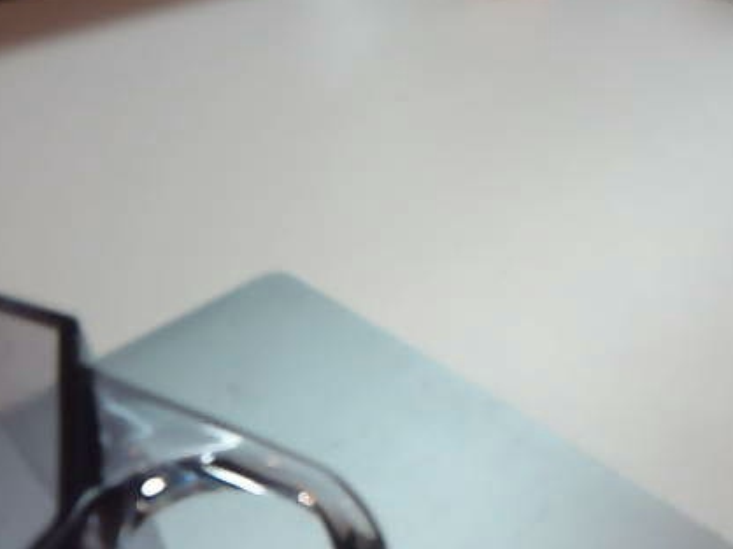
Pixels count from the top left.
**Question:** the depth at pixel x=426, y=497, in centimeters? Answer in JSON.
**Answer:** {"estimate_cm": 20.8}

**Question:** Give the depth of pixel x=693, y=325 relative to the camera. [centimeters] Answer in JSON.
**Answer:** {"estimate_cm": 29.6}

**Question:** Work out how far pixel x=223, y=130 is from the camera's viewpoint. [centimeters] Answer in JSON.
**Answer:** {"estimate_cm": 45.3}

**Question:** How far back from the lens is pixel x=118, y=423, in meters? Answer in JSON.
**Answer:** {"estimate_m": 0.233}

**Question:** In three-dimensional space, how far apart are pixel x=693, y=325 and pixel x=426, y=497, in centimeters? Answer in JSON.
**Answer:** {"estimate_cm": 14.6}

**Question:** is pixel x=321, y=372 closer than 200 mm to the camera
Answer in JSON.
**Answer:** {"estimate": false}

